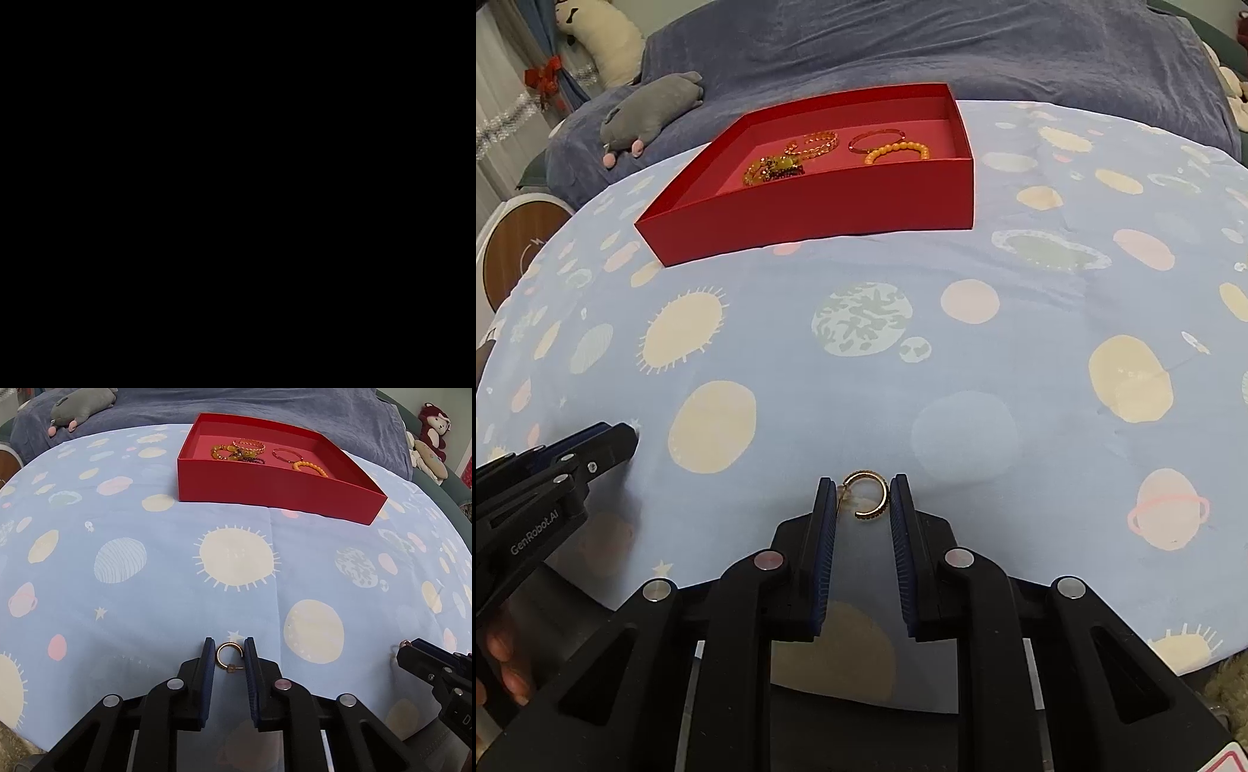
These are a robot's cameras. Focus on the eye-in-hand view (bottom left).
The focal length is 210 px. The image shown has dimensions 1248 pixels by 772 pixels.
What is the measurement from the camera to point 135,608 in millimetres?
131

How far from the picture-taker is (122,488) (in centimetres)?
21.0

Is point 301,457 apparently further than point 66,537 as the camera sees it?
Yes

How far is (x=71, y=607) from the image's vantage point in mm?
122

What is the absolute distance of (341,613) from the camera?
0.152 meters

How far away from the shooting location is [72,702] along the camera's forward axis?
0.283 feet

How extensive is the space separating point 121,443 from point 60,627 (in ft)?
1.220

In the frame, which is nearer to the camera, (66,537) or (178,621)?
(178,621)

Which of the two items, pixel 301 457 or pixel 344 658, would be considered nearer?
pixel 344 658

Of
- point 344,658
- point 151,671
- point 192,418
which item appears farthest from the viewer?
point 192,418

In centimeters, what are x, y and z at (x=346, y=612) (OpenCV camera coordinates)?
(8.8, 2.5, 15.3)

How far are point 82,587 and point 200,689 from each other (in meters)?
0.124

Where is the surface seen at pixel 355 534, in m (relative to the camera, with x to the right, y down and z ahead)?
(0.140, -0.053, 0.216)

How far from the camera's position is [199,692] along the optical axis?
0.239ft

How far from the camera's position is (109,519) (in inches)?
6.98

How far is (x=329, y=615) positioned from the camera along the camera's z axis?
0.150m

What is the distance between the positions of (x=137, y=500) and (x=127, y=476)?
6.9cm

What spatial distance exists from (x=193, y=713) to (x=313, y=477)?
0.210m

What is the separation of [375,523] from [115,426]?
3.238 feet

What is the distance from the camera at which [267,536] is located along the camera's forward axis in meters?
0.188

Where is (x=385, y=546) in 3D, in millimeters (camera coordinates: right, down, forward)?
(186, -44, 217)

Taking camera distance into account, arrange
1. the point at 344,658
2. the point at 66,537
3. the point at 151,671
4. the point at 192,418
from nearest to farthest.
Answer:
1. the point at 151,671
2. the point at 344,658
3. the point at 66,537
4. the point at 192,418

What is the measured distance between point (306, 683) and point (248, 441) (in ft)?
1.240
